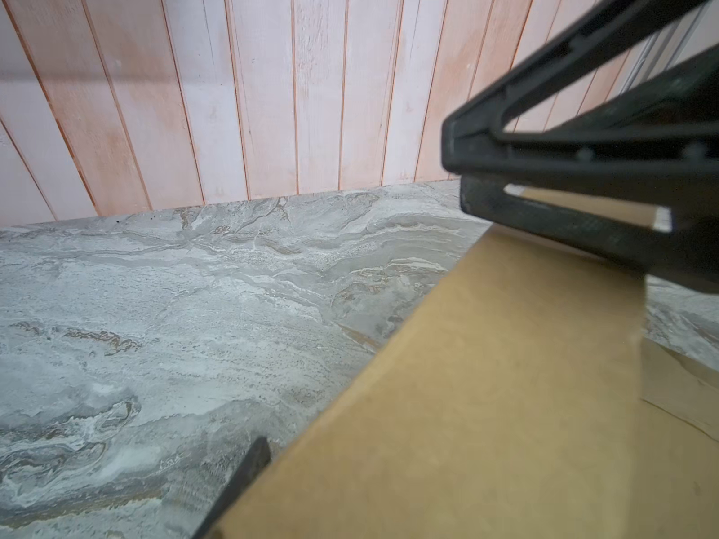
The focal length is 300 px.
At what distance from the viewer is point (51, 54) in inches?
11.42

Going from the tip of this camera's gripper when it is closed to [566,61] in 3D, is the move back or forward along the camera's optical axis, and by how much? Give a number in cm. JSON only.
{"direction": "back", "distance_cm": 1.7}

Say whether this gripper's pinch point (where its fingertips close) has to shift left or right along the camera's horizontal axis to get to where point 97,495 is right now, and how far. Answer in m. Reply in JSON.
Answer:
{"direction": "left", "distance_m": 0.147}

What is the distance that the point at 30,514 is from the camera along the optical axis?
151 millimetres

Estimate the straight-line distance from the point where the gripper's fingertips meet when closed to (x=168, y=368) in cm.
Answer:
20.0

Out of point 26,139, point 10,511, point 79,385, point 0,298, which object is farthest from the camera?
point 26,139

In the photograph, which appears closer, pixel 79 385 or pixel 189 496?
pixel 189 496

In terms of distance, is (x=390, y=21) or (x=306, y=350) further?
(x=390, y=21)

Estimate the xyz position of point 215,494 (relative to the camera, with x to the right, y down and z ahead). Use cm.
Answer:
(-8.9, 12.8, 17.3)

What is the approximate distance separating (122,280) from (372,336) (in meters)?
0.26

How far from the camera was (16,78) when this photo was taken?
0.29 metres

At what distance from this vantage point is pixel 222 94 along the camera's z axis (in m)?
0.37

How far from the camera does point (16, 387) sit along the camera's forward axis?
20.0 centimetres

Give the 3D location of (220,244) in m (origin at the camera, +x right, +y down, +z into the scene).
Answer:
(-0.172, -0.029, 0.357)

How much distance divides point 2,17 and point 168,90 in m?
0.14

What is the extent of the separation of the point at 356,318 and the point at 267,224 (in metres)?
0.19

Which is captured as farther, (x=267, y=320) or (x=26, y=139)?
(x=26, y=139)

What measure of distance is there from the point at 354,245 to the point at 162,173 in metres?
0.28

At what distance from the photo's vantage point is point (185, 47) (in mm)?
335

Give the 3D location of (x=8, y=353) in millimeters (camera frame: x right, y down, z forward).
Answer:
(-290, 65, 218)

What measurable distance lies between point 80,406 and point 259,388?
0.13 meters

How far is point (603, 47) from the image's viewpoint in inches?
2.84

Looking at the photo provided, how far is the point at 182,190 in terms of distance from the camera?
0.41 meters

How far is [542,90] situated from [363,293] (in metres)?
0.25

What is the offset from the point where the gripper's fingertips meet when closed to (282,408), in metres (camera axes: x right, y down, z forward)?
(-0.048, 0.044, 0.125)

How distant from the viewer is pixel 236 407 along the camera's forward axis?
0.701 ft

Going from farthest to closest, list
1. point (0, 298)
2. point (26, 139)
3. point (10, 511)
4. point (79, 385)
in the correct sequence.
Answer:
point (26, 139) > point (0, 298) > point (79, 385) > point (10, 511)
